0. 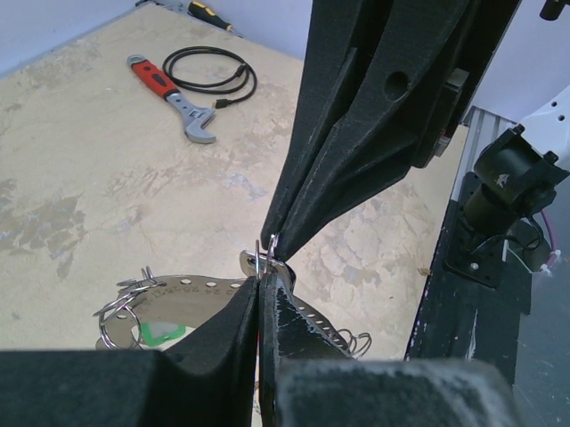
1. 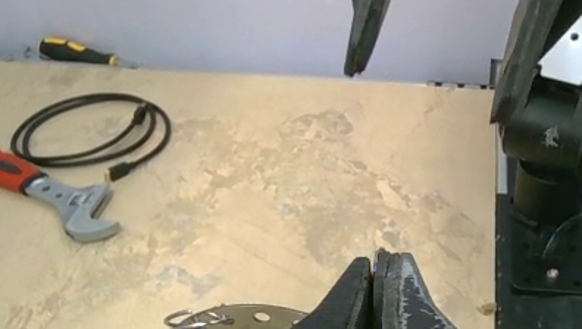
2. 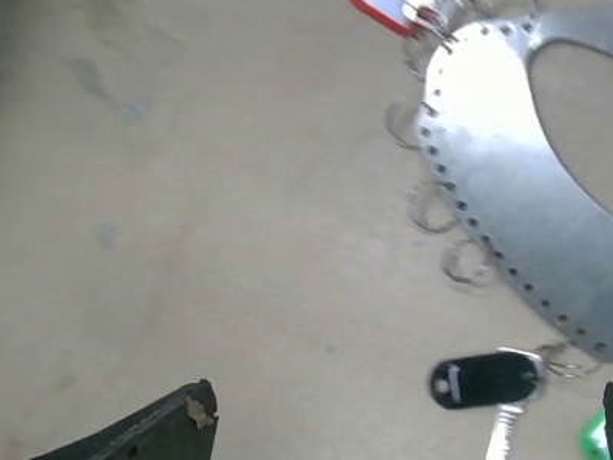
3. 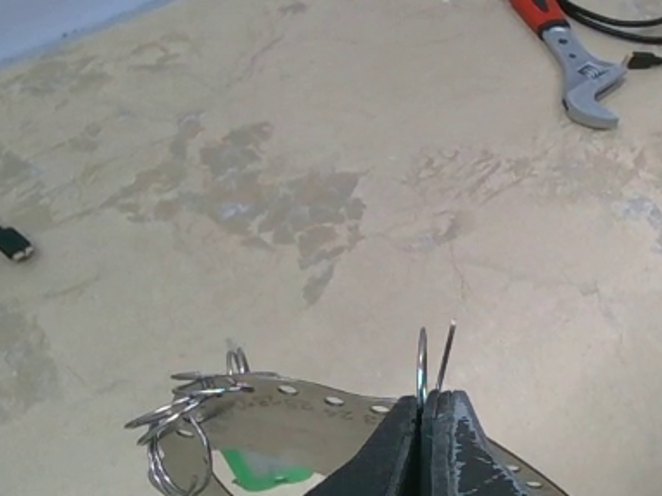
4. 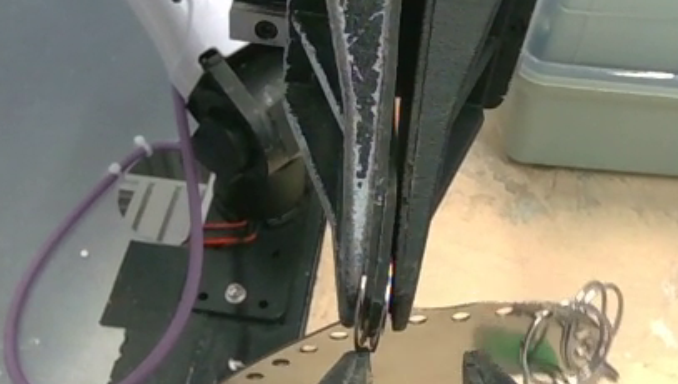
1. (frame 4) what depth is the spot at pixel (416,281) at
Depth: 0.14 m.
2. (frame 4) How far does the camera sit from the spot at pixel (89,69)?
That's 0.62 m.
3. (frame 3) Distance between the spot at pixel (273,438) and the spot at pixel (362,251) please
~0.35 m
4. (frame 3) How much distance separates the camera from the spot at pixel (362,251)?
0.50 m from the camera.
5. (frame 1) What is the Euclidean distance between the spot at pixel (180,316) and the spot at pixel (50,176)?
Best guess: 0.25 m.
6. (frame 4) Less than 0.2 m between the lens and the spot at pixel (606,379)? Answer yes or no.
no
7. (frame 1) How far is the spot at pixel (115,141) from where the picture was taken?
Depth: 0.74 m.
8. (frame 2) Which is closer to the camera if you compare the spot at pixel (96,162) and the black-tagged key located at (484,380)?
I'd say the black-tagged key located at (484,380).
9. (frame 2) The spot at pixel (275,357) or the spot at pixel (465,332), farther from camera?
Probably the spot at pixel (275,357).
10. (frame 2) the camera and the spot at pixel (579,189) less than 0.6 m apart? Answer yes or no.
yes
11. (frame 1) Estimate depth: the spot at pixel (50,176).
Roughly 0.71 m from the viewpoint.
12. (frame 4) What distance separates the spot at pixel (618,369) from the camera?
About 0.47 m.
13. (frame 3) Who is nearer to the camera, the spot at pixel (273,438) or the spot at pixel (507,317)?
The spot at pixel (273,438) sits closer.
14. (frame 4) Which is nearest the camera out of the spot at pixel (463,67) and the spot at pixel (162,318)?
The nearer one is the spot at pixel (463,67).
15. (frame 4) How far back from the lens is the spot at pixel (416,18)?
The camera is 0.14 m from the spot at pixel (416,18).
